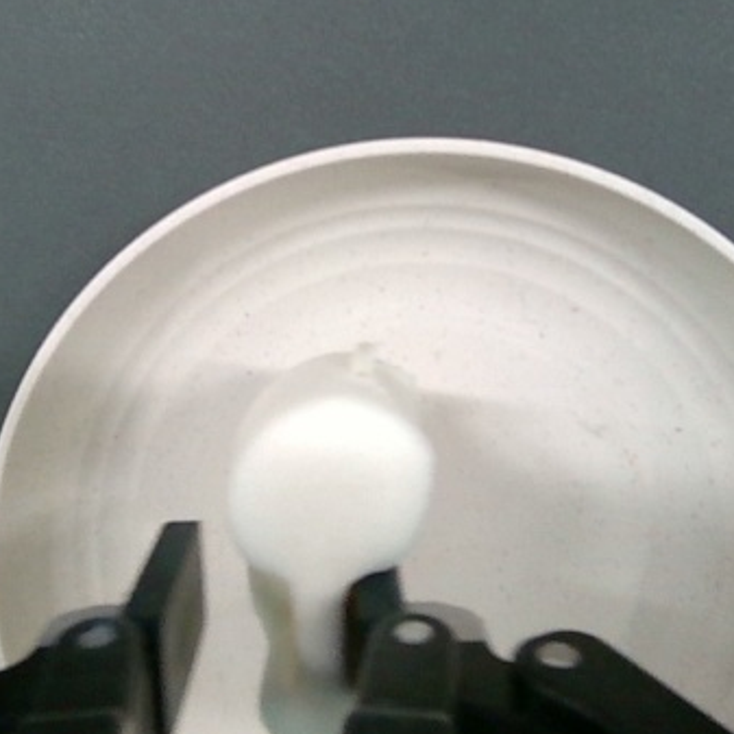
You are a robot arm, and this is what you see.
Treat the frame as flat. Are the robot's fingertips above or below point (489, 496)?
Below.
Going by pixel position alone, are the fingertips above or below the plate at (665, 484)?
Below.
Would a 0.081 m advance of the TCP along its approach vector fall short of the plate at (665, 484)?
No.
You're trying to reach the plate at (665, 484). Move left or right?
right
